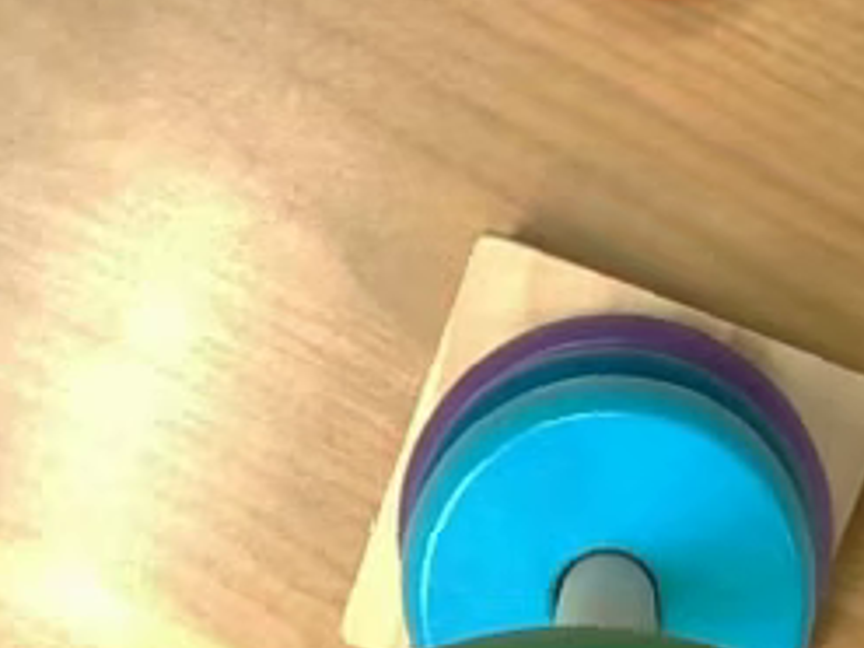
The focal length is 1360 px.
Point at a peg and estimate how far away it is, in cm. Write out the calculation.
Pixel: (606, 593)
Edges: (559, 586), (657, 594)
Span in the image = √((657 - 559)² + (594 - 586)²) = 98 px
Physical span ≈ 1.4 cm
Depth = focal length · physical span / span in the image = 1360 · 1.4 / 98 = 19.4 cm
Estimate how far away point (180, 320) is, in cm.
27.8
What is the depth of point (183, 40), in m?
0.269
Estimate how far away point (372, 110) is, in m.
0.269
